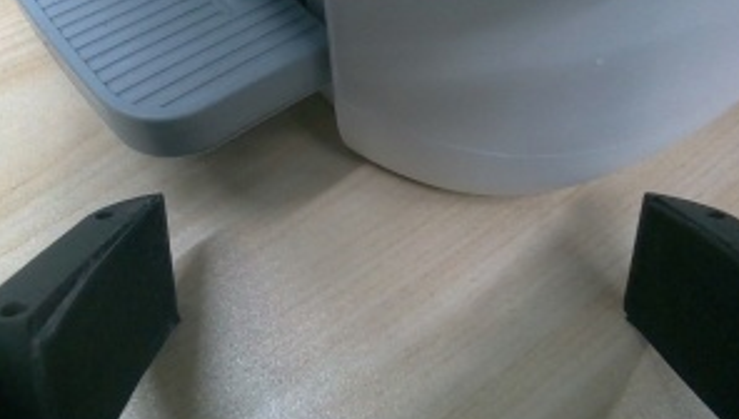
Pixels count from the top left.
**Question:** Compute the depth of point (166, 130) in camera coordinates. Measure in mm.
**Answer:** 87 mm

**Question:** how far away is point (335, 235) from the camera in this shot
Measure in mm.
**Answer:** 111 mm

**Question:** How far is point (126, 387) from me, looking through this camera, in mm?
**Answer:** 73 mm

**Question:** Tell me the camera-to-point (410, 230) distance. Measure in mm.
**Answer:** 112 mm

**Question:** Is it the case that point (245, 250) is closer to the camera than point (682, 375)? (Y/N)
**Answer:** N

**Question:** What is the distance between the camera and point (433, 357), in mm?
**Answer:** 101 mm

